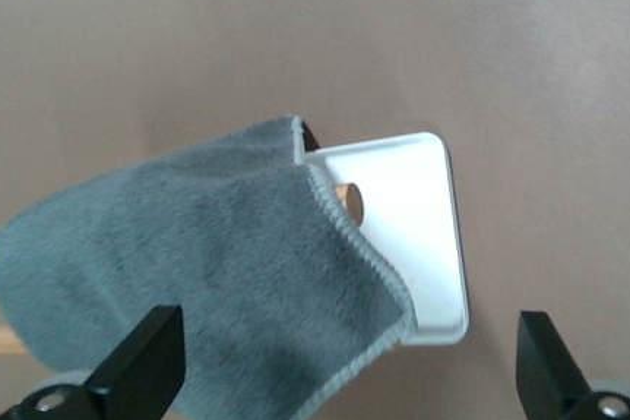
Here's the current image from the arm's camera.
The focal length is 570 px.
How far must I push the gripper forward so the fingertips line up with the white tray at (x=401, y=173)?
141 mm
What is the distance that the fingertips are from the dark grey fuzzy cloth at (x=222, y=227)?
59 mm
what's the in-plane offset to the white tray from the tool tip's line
right: 17 mm / up: 26 mm
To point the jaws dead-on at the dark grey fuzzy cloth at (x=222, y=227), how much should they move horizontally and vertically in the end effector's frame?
left: 45 mm / up: 26 mm
